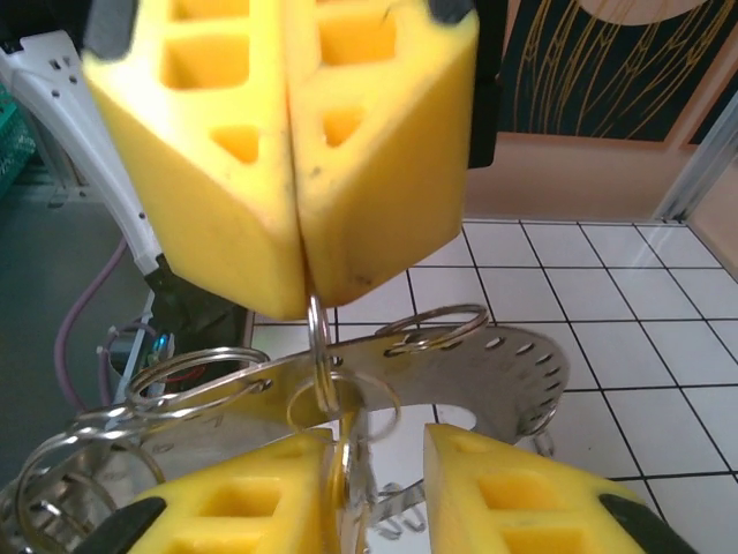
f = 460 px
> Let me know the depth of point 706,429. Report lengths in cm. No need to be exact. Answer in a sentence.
The distance between the lens and point 706,429 is 50 cm.
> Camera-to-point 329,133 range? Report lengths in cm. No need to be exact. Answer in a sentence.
The camera sees point 329,133 at a depth of 5 cm.
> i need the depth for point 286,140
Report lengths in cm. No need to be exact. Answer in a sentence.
The scene depth at point 286,140 is 5 cm.
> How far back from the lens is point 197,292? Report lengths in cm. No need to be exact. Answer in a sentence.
Seen from the camera, point 197,292 lies at a depth of 40 cm.
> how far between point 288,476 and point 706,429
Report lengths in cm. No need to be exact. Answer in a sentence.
A straight line from point 288,476 to point 706,429 would be 59 cm long.
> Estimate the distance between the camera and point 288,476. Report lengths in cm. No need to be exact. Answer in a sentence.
Relative to the camera, point 288,476 sits at a depth of 7 cm.
